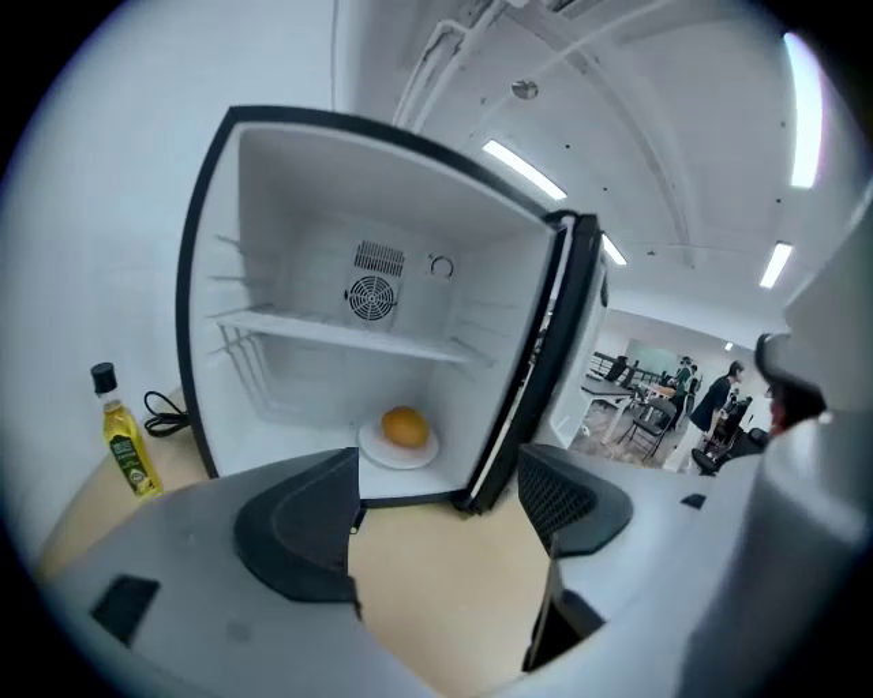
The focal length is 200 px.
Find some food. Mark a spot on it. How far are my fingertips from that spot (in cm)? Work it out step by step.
Where the fingertips would meet: at (453, 442), depth ≈ 11.0 cm
Food: at (404, 427), depth ≈ 35.2 cm
Forward = object depth − fingertip depth = 35.2 − 11.0 = 24.2 cm
Right of the fingertips ≈ -7.0 cm
Down from the fingertips ≈ 8.9 cm
Total distance = √(forward² + right² + down²) = √(24.2² + (-7.0)² + 8.9²) = 26.7 cm
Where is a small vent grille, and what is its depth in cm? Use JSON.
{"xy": [374, 258], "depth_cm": 33.2}
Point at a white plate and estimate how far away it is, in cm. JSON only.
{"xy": [374, 445], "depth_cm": 34.2}
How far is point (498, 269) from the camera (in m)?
0.290
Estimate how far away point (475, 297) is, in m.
0.341
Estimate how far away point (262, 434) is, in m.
0.259
